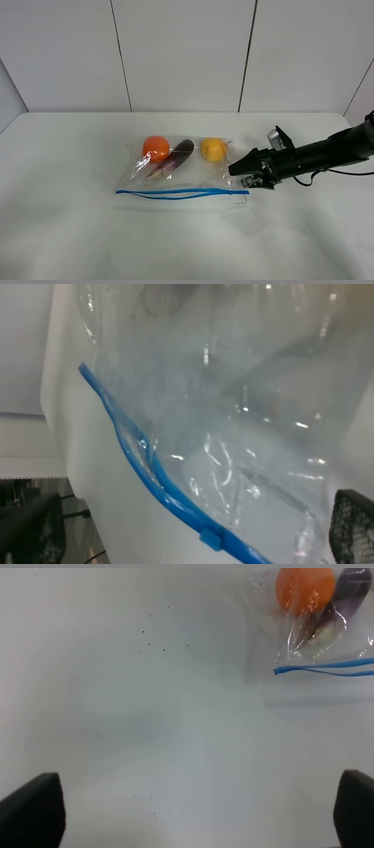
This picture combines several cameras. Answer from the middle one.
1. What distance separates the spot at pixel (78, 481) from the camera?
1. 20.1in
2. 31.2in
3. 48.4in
1
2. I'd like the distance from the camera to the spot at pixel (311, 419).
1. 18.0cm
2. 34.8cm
1
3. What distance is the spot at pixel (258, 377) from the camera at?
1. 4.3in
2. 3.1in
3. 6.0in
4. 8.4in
4
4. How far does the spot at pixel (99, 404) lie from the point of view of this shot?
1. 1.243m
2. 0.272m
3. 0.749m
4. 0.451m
4
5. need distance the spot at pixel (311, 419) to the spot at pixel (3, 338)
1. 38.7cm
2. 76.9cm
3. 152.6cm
2
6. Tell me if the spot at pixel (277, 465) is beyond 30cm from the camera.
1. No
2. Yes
1
